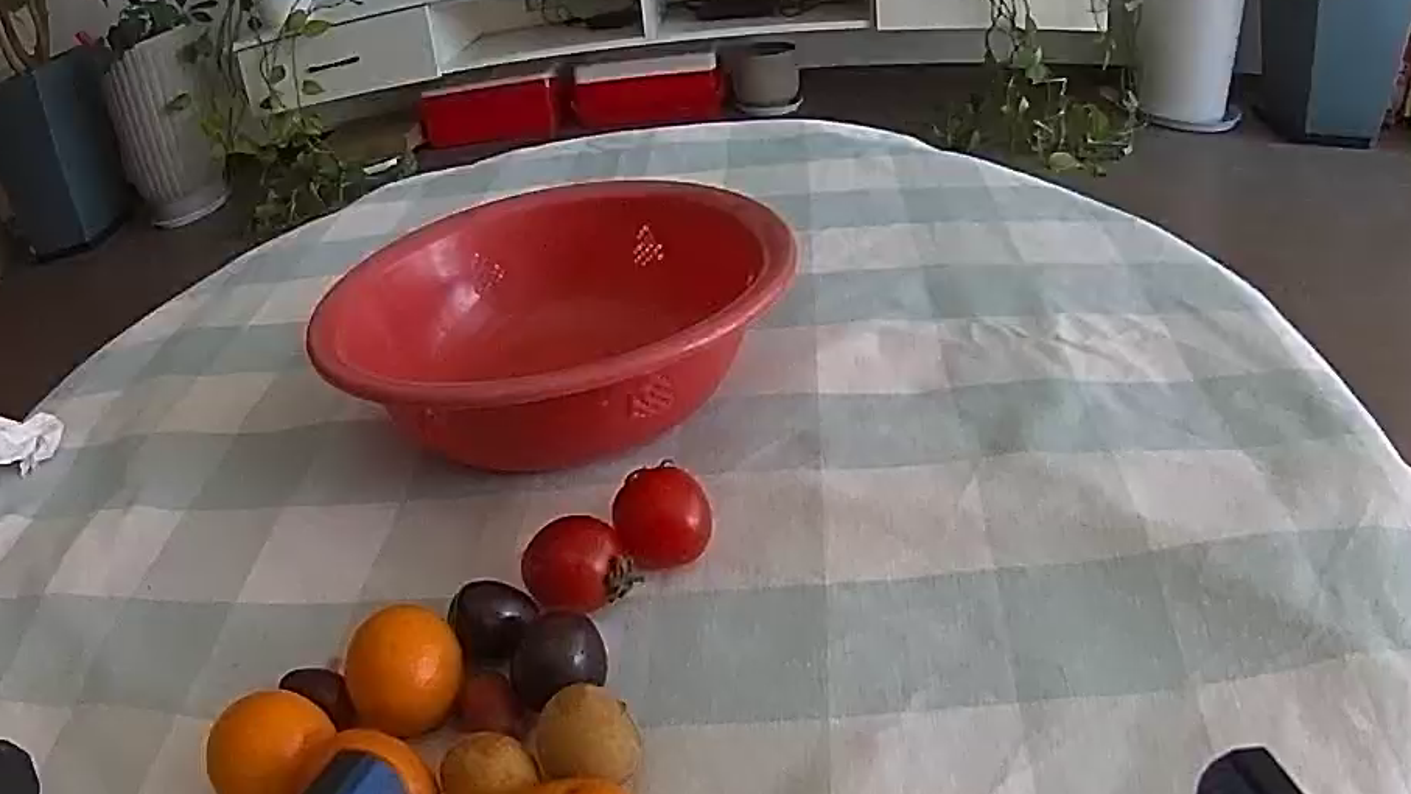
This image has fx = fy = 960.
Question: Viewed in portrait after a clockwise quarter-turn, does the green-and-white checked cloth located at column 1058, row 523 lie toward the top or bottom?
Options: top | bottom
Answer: bottom

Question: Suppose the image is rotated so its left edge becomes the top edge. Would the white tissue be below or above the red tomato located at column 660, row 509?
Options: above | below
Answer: above

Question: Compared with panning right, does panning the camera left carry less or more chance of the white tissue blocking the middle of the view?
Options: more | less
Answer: more

